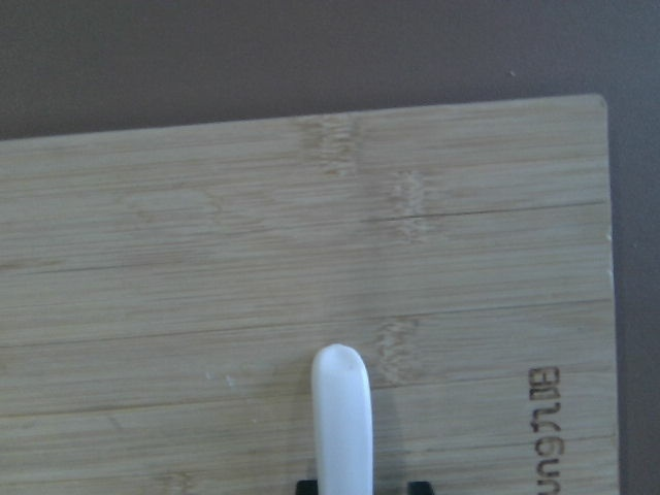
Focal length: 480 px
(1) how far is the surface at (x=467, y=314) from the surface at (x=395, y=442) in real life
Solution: 1.8 in.
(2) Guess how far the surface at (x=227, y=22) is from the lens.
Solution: 6.3 in.
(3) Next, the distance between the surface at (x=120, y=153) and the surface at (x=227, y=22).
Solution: 2.2 in.
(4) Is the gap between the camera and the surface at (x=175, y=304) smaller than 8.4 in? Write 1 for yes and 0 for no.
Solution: 1
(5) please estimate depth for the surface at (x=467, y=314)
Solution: 5.9 in.
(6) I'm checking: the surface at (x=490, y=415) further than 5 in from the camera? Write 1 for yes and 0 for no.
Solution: 1
